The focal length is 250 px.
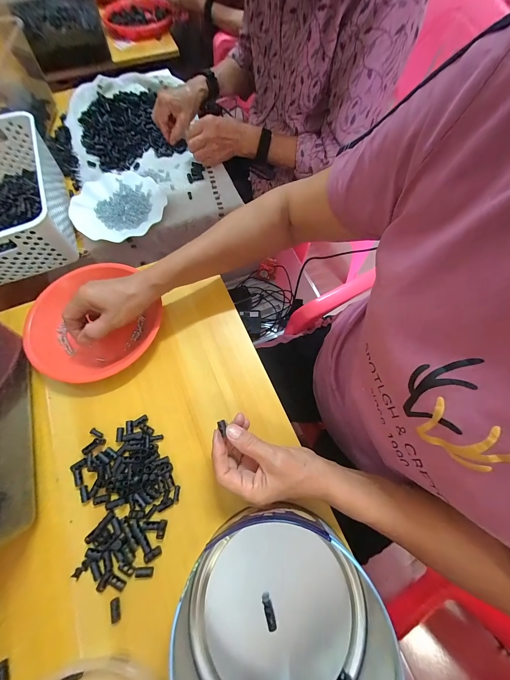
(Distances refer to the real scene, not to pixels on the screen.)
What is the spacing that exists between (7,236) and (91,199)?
200 millimetres

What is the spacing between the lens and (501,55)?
0.474ft

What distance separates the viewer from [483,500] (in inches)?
7.22

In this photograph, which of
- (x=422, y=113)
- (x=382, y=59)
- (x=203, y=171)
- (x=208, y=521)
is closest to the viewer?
(x=422, y=113)

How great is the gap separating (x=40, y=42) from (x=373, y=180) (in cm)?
111.0

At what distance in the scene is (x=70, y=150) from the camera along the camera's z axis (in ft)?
1.917

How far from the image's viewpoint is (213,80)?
57.6 centimetres

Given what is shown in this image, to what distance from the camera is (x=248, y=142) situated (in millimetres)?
544

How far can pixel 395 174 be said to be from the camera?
21.3 cm

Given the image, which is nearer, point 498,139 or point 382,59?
point 498,139

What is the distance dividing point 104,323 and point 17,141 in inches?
20.25

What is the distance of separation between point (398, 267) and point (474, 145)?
84 millimetres

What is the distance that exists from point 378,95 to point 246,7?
0.392 m

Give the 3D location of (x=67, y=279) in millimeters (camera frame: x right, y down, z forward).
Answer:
(-289, -92, 383)

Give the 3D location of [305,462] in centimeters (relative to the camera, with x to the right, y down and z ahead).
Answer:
(5.4, 13.3, 27.2)

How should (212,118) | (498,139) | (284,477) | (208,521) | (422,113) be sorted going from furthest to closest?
1. (212,118)
2. (208,521)
3. (284,477)
4. (422,113)
5. (498,139)

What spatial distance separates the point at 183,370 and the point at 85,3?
1.232 metres

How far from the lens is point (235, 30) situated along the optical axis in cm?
82.1

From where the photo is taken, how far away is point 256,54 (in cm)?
55.0

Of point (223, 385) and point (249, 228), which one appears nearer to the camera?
point (249, 228)

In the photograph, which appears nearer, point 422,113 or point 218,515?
point 422,113

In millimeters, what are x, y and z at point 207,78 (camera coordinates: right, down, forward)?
(-107, -579, 558)

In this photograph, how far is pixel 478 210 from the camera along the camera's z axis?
0.163 metres
